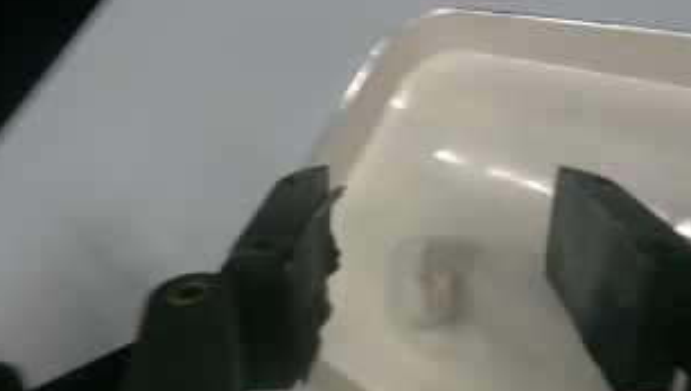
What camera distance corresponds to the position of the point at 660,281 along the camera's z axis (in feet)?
0.214

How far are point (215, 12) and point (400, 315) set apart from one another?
0.250 meters

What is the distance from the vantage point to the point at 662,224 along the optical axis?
0.072m

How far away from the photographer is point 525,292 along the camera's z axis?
150 millimetres

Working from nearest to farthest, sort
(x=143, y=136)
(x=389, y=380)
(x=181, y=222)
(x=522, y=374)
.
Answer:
(x=522, y=374) → (x=389, y=380) → (x=181, y=222) → (x=143, y=136)

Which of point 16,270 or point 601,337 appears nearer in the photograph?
point 601,337

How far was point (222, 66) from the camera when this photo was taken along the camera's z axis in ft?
0.970

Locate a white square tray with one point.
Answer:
[592, 21]

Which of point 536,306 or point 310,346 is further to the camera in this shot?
point 536,306

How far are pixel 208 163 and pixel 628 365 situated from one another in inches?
8.89

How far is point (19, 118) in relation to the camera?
415 millimetres

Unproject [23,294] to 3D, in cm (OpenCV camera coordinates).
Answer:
(-18.3, 5.7, 30.1)

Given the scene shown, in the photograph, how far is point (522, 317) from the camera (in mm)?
148

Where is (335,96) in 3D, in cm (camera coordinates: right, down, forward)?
(-0.4, -4.8, 23.5)

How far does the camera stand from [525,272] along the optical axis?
0.153 metres

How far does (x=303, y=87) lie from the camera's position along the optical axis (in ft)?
0.820

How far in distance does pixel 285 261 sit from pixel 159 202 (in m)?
0.216

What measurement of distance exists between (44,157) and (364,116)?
26.9cm
